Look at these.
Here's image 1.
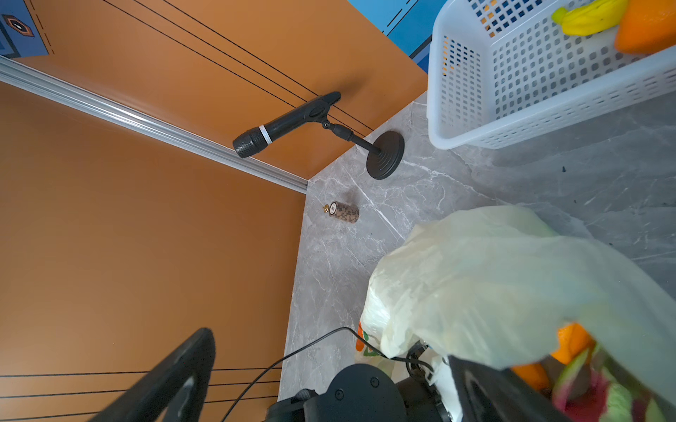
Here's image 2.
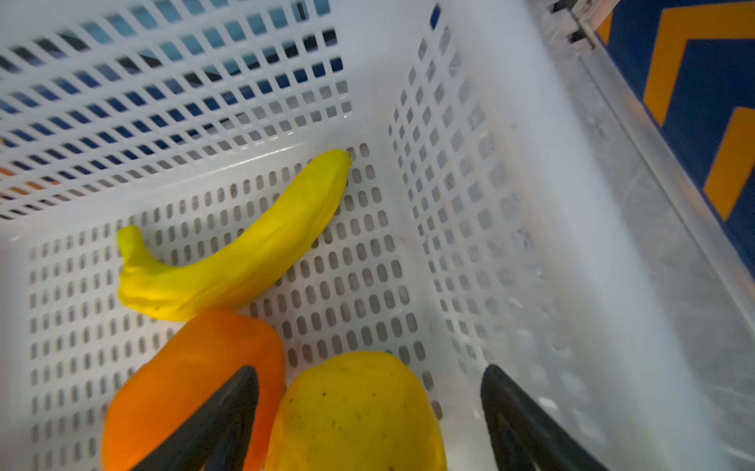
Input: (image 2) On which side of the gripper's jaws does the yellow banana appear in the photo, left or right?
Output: Left.
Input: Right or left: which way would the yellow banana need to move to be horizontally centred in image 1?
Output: Left.
